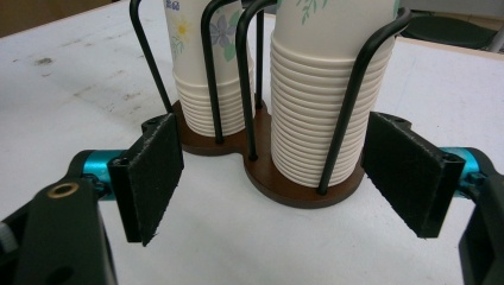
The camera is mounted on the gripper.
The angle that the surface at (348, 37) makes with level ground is 85 deg.
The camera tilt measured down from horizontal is 44 deg.
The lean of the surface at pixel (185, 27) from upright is 6 deg.
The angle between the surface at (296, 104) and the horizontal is 89 deg.
